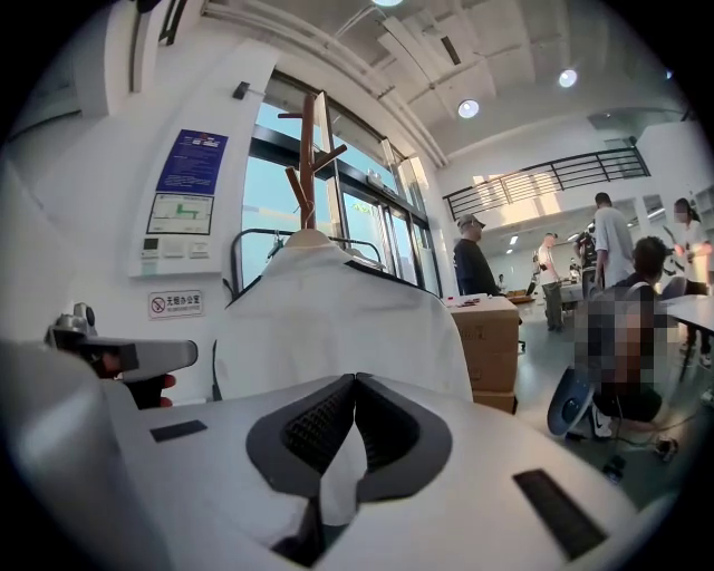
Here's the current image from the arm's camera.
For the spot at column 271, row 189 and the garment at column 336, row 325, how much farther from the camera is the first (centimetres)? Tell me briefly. The spot at column 271, row 189 is farther by 97.9cm.
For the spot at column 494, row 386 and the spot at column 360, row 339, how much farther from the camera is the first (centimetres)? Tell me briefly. The spot at column 494, row 386 is farther by 14.0cm.
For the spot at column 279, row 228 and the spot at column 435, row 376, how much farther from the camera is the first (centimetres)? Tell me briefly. The spot at column 279, row 228 is farther by 102.9cm.
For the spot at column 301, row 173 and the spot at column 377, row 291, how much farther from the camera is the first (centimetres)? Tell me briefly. The spot at column 301, row 173 is farther by 7.7cm.
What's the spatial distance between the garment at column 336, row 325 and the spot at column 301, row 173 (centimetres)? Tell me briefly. ~33.7cm
